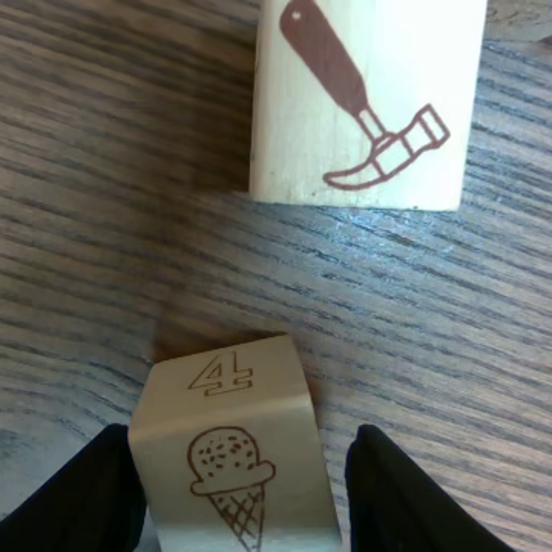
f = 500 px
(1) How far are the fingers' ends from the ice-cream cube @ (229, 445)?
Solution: 0.016 m.
